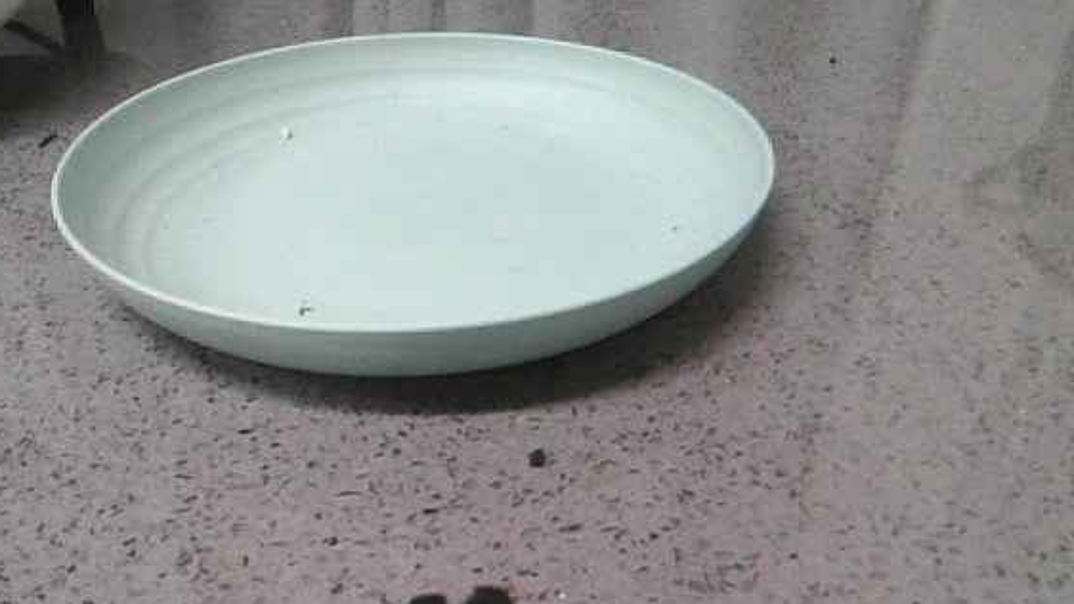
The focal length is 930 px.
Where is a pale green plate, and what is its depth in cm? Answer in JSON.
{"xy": [415, 199], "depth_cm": 29.5}
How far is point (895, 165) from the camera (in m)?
0.314
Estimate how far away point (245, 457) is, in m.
0.205
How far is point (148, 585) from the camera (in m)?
0.176
